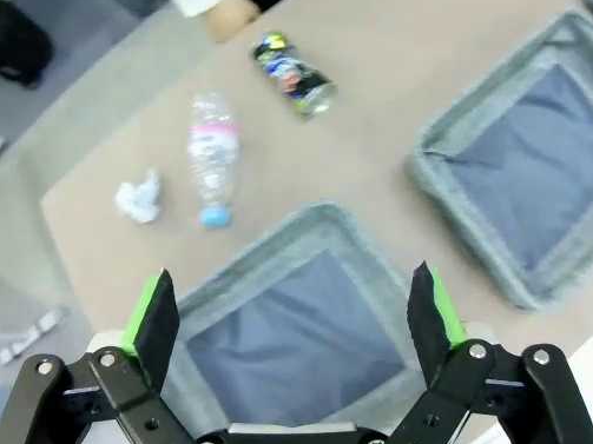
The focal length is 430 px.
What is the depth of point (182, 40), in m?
1.780
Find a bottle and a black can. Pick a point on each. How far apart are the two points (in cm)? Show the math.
Bottle: at (213, 134), depth ~ 49.2 cm
Black can: at (301, 81), depth ~ 48.2 cm
Gap in the image plane ~ 11.7 cm
Depth gap = 49.2 - 48.2 = 1.0 cm
Total distance = sqrt(gap in the image plane**2 + depth gap**2) = sqrt(11.7**2 + 1.0**2) = 11.7 cm
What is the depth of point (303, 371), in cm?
43.2
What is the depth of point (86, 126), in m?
1.805
